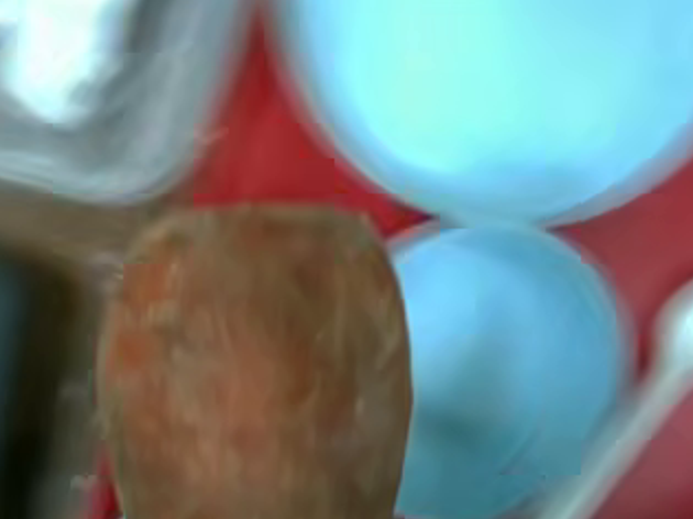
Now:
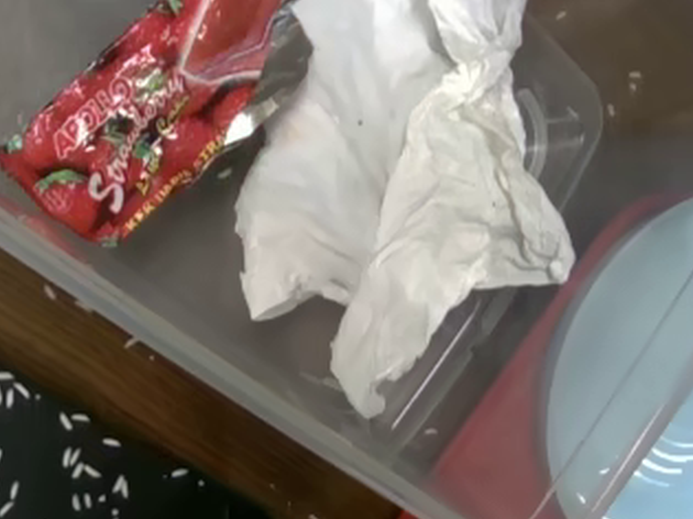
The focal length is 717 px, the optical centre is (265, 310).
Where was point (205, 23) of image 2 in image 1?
out of view
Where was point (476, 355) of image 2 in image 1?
[227, 40]
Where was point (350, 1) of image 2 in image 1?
out of view
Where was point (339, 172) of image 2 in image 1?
out of view
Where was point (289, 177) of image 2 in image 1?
out of view
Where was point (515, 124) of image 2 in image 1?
out of view
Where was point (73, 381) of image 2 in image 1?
out of view
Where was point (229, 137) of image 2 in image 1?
out of view
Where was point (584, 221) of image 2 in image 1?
out of view
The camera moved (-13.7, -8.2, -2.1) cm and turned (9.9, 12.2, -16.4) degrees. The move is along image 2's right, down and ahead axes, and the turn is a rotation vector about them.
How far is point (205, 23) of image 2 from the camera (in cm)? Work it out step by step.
Same point in image 1: out of view, so can't triangulate
Depth by eye: about 23.4 cm
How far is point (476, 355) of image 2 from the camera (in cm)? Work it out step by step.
Same point in image 1: (227, 40)
Lens distortion: small
With the camera's turn undone = (227, 40) rotated by (-9.9, -12.2, 16.4) degrees = (137, 147)
Shift in x = 137 - 476 = -339 px
Pixels from centre = 137 - 265 = -128 px
Depth = (focal length * move right - pixels from centre * move ahead) / shift = (717 * (-13.7) - (-128) * (-2.1)) / (-339) = (-9822.9 - 268.8) / (-339) = -10091.7 / (-339) = 29.8 cm
